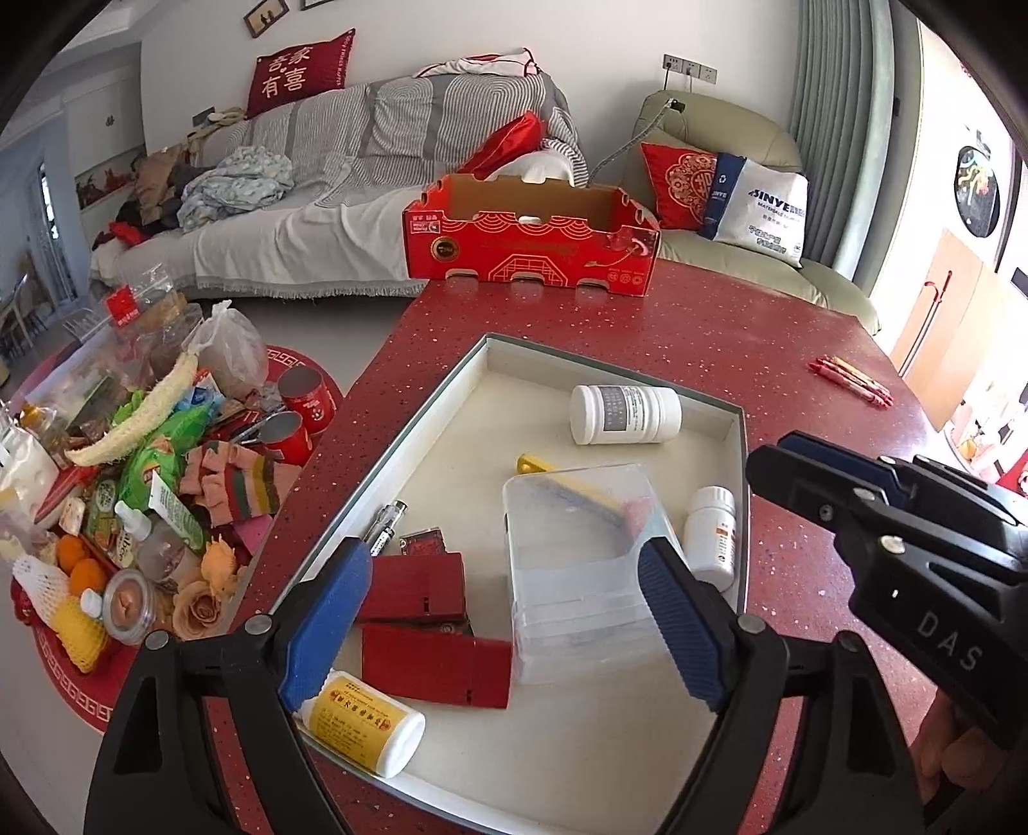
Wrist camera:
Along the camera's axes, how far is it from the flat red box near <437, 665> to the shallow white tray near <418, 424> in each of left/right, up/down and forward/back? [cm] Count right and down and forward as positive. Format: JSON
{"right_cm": -2.4, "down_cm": -10.8, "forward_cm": 9.0}

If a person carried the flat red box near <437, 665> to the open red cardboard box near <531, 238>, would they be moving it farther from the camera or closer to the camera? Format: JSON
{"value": "farther"}

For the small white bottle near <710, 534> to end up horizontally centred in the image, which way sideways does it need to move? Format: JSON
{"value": "left"}

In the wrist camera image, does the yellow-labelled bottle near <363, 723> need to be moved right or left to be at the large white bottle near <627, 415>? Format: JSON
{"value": "right"}

